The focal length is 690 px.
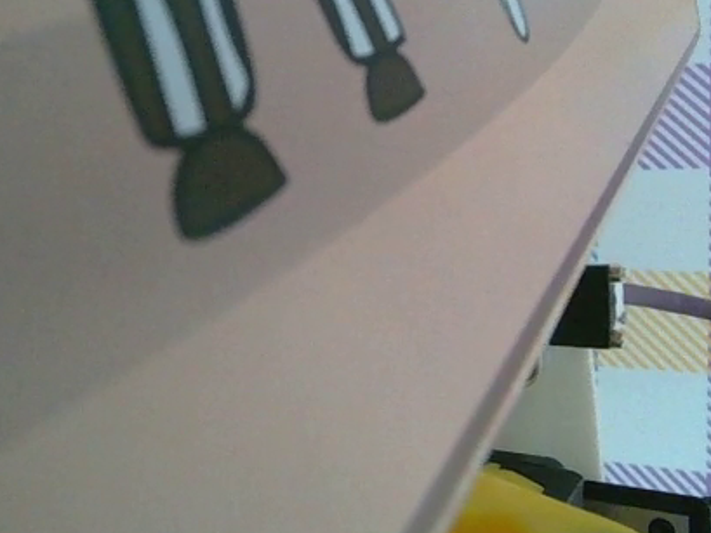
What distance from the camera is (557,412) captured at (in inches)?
7.28

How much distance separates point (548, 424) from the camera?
185mm

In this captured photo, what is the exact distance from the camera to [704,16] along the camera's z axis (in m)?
0.565

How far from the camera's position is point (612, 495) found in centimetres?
18.2

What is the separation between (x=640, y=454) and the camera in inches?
24.81

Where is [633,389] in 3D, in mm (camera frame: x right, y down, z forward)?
(244, 108, 624)

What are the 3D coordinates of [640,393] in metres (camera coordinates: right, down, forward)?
(0.249, 0.110, 0.622)

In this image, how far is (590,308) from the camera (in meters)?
0.188

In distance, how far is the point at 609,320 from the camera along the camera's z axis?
18.9 cm

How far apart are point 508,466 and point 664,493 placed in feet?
0.150

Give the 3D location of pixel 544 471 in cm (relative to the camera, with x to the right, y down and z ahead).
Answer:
(4.3, 4.7, 16.3)

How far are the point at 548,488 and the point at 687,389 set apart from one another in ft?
1.706

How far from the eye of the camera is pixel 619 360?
0.624m

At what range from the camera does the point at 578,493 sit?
0.158m
